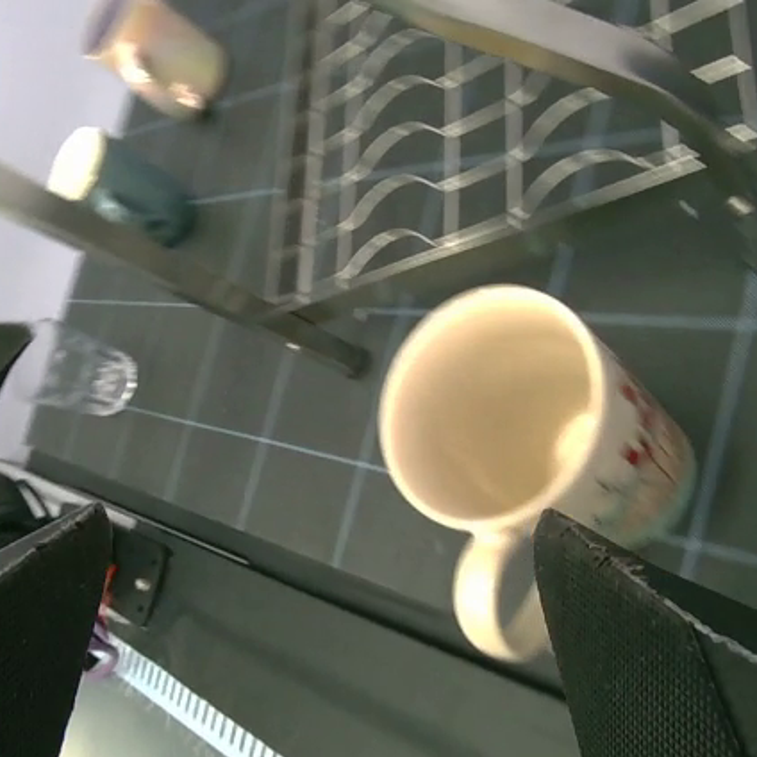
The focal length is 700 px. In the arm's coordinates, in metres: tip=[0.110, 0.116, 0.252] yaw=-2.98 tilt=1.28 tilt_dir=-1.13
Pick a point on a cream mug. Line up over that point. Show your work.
Cream mug: at (511, 418)
Where the gripper would land: (684, 584)
Error right in the image ~ -0.050 m
Error up in the image ~ 0.077 m
Image right, in the arm's axes = (cos(yaw), sin(yaw)) = (cos(-2.98), sin(-2.98)) = (-0.987, -0.161)
Image up, in the arm's axes = (-sin(yaw), cos(yaw)) = (0.161, -0.987)
Move = error right * image right + error up * image up = -0.050 * (-0.987, -0.161) + 0.077 * (0.161, -0.987) = (0.062, -0.068) m
New position = tip + move = (0.110, 0.116) + (0.062, -0.068) = (0.172, 0.048) m
Length of the move = sqrt(0.062**2 + (-0.068)**2) = 0.092 m
Already lined up (within 0.02 m)? 0.092 >= 0.02, so no
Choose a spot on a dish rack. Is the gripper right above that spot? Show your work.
Dish rack: at (443, 161)
Where the gripper would land: (684, 584)
Error right in the image ~ -0.116 m
Error up in the image ~ 0.291 m
Image right, in the arm's axes = (cos(yaw), sin(yaw)) = (cos(-2.98), sin(-2.98)) = (-0.987, -0.161)
Image up, in the arm's axes = (-sin(yaw), cos(yaw)) = (0.161, -0.987)
Move = error right * image right + error up * image up = -0.116 * (-0.987, -0.161) + 0.291 * (0.161, -0.987) = (0.161, -0.269) m
New position = tip + move = (0.110, 0.116) + (0.161, -0.269) = (0.271, -0.153) m
Length of the move = sqrt(0.161**2 + (-0.269)**2) = 0.313 m
Lined up (within 0.02 m)? 0.313 >= 0.02, so no
